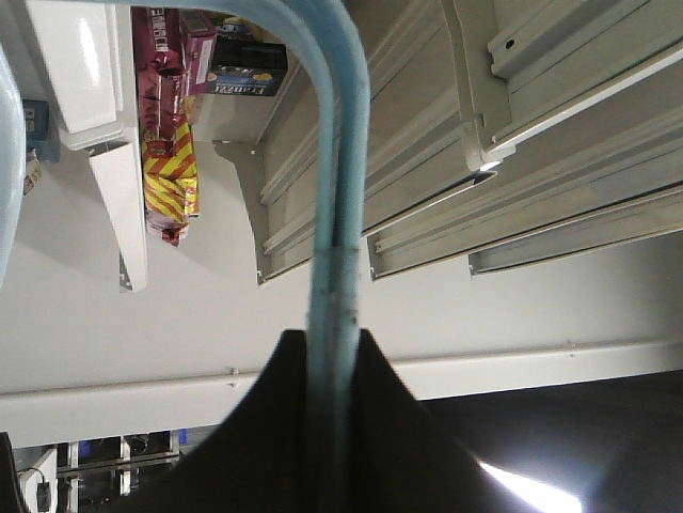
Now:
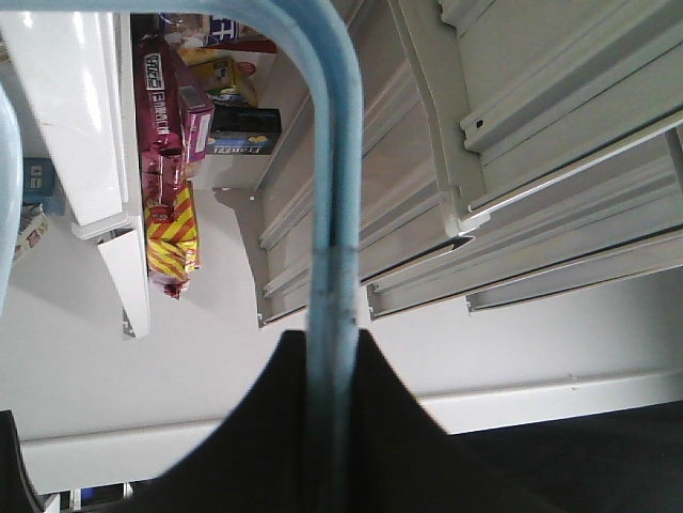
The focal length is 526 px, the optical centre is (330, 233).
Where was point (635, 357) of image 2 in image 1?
[634, 325]
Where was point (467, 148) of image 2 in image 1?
[495, 73]
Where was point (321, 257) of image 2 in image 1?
moved
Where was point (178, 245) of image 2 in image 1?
[177, 181]
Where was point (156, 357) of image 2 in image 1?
[153, 312]
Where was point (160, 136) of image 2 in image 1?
[159, 54]
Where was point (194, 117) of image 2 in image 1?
[195, 41]
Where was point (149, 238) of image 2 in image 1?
[147, 174]
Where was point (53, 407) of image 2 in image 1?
[49, 359]
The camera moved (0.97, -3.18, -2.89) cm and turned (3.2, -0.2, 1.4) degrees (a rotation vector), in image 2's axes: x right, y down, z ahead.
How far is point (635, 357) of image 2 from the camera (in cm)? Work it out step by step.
In image 1: (634, 325)
Lens distortion: small
Without the rotation = (634, 325) rotated by (-3.2, 0.2, -1.4) degrees = (642, 348)
Shift in y = 348 − 357 = -9 px, too small to triangulate
Depth ≈ 166.9 cm
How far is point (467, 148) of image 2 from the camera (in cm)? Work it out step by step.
In image 1: (495, 73)
Lens distortion: small
Without the rotation = (495, 73) rotated by (-3.2, 0.2, -1.4) degrees = (491, 101)
Shift in y = 101 − 148 = -47 px
Pixels from centre = 101 − 233 = -132 px
Depth = (focal length × move down − pixels from centre × move ahead) / shift = (526 × (-3.18) − (-132) × (-2.89)) / (-47) = (-1672.68 − 381.48) / (-47) = -2054.16 / (-47) = 43.7 cm
